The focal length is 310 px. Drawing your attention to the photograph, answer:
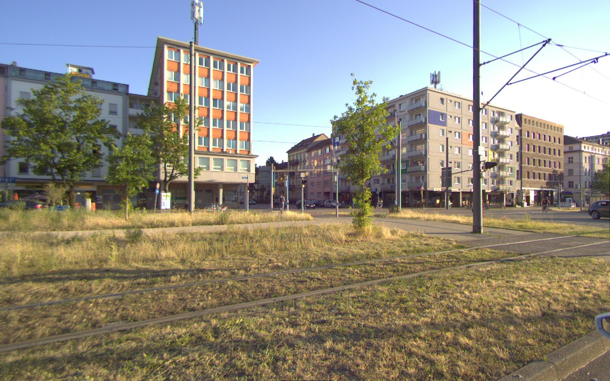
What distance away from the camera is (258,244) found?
8850 millimetres

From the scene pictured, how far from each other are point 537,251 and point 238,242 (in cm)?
845

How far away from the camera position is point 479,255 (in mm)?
8146

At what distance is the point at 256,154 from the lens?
49.0 m

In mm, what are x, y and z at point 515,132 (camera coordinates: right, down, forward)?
(48050, -13277, 72101)

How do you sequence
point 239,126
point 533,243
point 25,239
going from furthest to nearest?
point 239,126 → point 533,243 → point 25,239

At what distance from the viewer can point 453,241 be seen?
10379mm

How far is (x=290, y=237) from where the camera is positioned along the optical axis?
1127cm

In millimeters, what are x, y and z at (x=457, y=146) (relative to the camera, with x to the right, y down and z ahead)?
(29277, -8669, 60952)

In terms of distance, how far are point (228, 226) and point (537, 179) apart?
87090 mm

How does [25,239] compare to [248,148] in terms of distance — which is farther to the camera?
[248,148]

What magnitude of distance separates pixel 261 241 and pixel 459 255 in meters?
5.66

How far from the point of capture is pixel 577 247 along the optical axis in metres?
9.29

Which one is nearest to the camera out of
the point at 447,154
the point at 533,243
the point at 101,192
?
the point at 533,243

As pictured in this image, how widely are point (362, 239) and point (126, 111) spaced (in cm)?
4784

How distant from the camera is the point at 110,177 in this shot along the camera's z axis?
628 inches

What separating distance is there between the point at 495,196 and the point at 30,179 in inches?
3335

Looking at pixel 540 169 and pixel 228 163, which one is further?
pixel 540 169

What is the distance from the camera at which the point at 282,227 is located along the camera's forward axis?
13922 millimetres

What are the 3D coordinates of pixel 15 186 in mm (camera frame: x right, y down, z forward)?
(-37644, -750, 40358)

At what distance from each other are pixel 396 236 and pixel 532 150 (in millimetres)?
82288

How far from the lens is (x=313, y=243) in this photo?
9.85 meters

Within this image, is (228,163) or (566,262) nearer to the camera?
(566,262)
